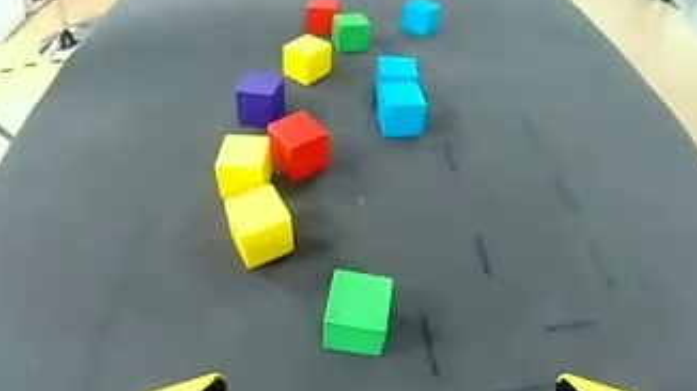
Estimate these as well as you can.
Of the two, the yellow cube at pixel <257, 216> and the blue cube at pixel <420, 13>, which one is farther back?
The blue cube.
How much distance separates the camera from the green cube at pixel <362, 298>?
21.2 centimeters.
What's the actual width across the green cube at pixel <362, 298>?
3.0 centimeters.
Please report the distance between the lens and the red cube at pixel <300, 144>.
27.7 centimeters.
